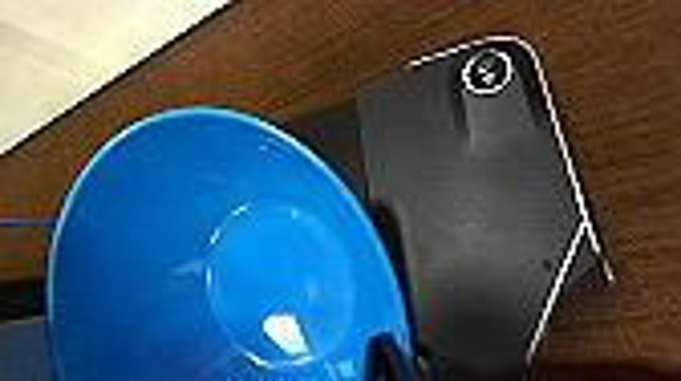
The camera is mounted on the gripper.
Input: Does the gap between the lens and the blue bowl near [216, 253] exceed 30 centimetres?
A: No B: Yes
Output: A
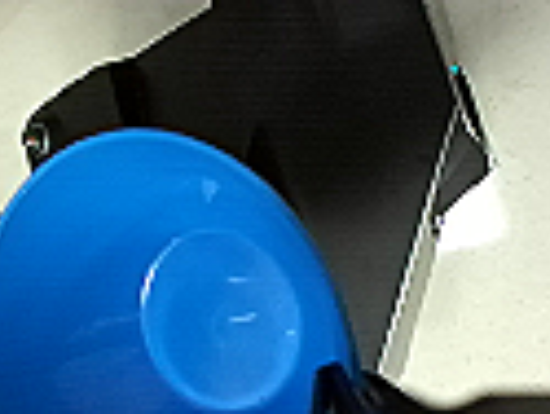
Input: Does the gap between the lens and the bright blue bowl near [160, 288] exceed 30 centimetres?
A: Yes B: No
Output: B
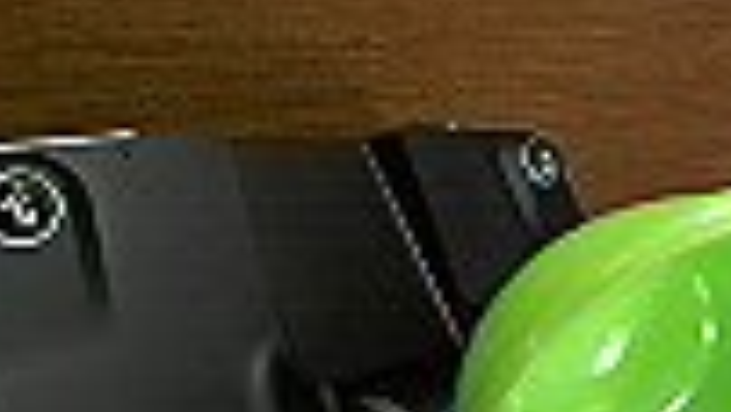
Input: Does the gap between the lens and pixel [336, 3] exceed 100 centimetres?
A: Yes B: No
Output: B
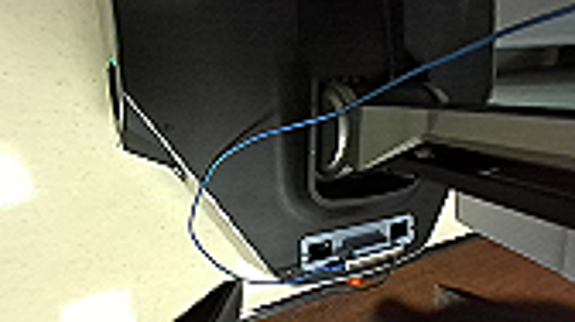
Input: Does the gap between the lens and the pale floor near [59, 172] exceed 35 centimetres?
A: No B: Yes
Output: B
